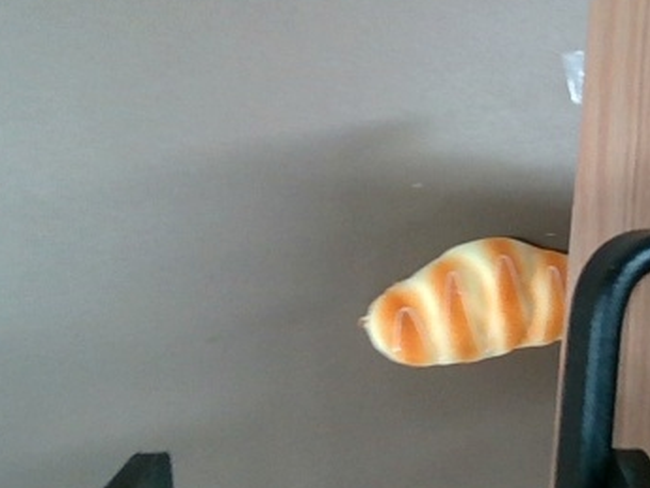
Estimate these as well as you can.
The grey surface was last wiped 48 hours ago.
### How far does point (240, 162) lie from the point of view of this shot? Use a full sentence.
Relative to the camera, point (240, 162) sits at a depth of 41 centimeters.

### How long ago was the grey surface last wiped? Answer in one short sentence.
The grey surface was last wiped 48 hours ago.

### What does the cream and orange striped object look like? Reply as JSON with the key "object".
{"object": "bread roll"}

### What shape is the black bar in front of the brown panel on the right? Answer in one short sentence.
It is a bar that bends in a rounded curve at the top.

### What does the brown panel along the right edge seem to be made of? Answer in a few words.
Wood or wood laminate

